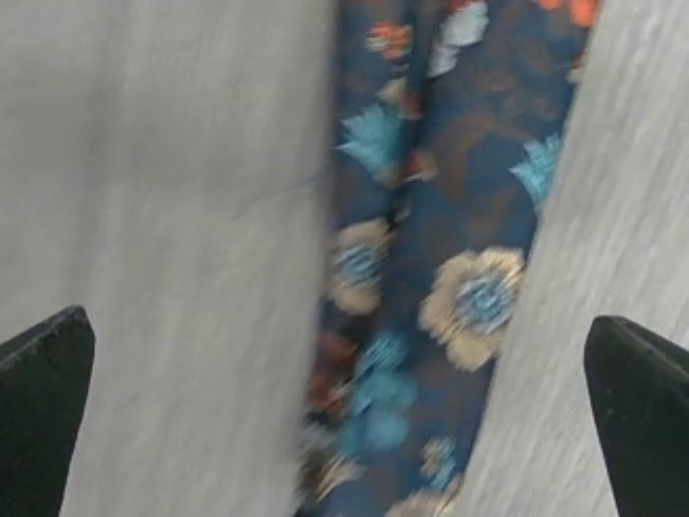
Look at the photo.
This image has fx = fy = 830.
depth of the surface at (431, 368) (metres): 0.18
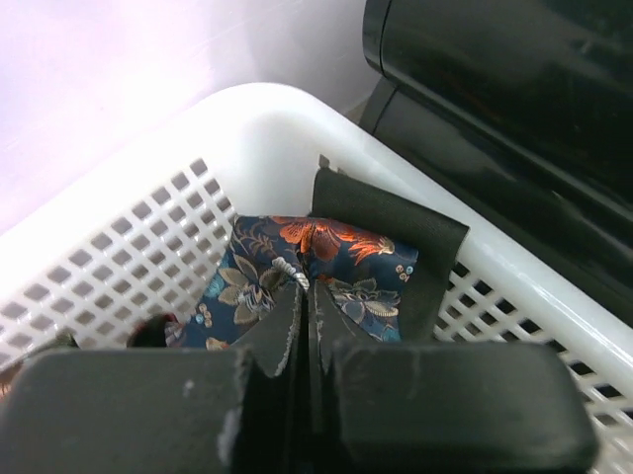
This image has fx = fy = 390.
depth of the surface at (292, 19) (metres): 0.19
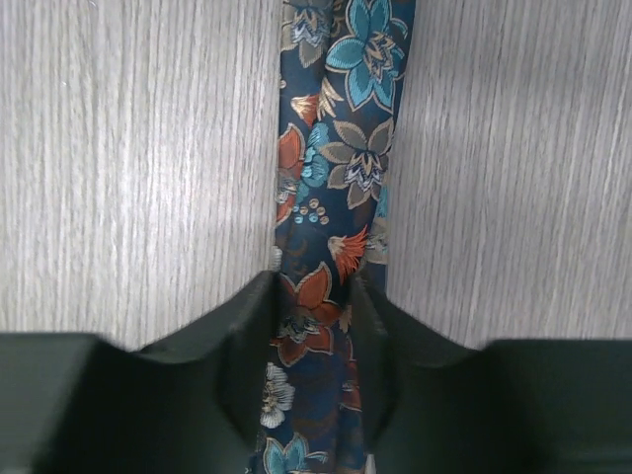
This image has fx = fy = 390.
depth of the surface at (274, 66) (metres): 0.14
